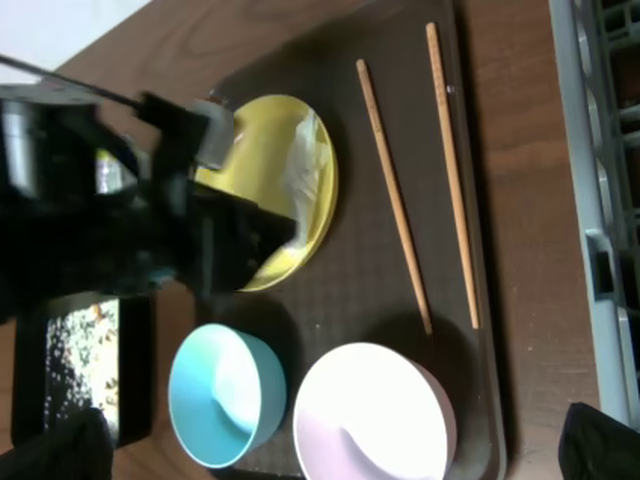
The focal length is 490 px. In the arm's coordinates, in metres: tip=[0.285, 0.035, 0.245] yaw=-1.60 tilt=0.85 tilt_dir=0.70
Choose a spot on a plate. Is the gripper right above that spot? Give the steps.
Plate: pixel (263, 157)
Spot straight below the gripper: (579, 385)
Gap right in the image ≈ -0.260 m
Gap up in the image ≈ 0.203 m
Image right, in the arm's axes = (cos(yaw), sin(yaw)) = (cos(-1.60), sin(-1.60)) = (-0.029, -1.000)
Image up, in the arm's axes = (-sin(yaw), cos(yaw)) = (1.000, -0.029)
Move = gap right × image right + gap up × image up = -0.260 × (-0.029, -1.000) + 0.203 × (1.000, -0.029) = (0.211, 0.254) m
Target = tip + move = (0.285, 0.035) + (0.211, 0.254) = (0.496, 0.289) m
Length of the move = √(0.211² + 0.254²) = 0.330 m
Lined up (within 0.02 m)? 0.330 ≥ 0.02, so no
